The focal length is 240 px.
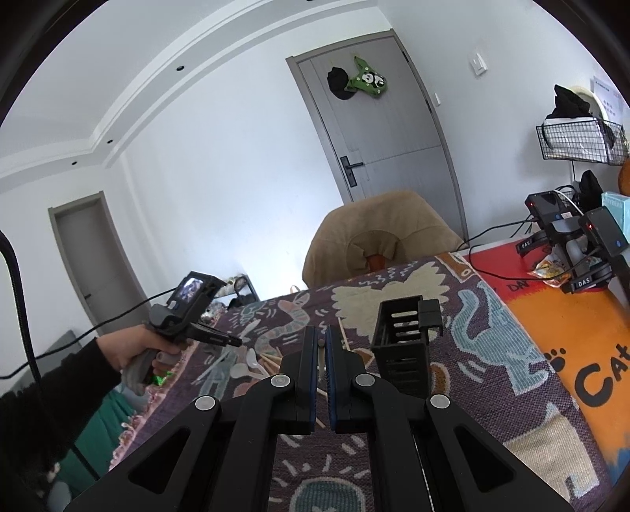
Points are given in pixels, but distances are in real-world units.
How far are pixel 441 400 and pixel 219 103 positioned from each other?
7.248 ft

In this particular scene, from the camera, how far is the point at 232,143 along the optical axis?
1.656m

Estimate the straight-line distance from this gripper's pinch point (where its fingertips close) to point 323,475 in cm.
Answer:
18.9

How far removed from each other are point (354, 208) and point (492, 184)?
83.3 cm

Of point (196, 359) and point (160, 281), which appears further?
point (160, 281)

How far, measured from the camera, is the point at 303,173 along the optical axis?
168.8 cm

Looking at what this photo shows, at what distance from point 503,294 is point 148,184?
8.976 feet

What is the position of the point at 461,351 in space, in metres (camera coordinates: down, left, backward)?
(0.109, -0.194, -0.277)

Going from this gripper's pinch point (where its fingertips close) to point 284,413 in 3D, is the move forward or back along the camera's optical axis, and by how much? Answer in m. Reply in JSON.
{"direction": "back", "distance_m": 0.062}

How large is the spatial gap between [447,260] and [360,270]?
13.30 inches

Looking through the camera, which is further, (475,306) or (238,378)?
(238,378)

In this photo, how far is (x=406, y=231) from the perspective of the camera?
0.698 m

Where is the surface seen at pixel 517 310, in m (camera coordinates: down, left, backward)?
(0.063, -0.318, -0.289)

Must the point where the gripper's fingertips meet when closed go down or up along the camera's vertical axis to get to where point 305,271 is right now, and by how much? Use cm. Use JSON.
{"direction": "up", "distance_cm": 3.8}

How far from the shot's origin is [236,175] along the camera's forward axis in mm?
1762

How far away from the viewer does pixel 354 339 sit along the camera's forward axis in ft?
1.316

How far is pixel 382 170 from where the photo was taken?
1585mm

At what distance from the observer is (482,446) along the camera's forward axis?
42 millimetres

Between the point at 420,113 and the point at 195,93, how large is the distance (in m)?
1.851

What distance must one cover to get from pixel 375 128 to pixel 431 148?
0.428 m

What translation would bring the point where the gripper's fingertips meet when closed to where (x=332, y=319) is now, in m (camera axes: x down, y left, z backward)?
(0.061, -0.026, -0.360)

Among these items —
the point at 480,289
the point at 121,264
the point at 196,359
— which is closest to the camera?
the point at 480,289

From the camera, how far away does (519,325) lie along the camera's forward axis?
0.258m

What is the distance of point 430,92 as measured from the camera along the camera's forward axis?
3.936 feet

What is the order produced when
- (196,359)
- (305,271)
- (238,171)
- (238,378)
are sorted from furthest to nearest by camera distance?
1. (238,171)
2. (305,271)
3. (196,359)
4. (238,378)

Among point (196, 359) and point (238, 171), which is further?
point (238, 171)

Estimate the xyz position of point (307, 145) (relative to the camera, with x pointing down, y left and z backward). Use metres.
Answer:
(-0.915, 0.084, -1.592)
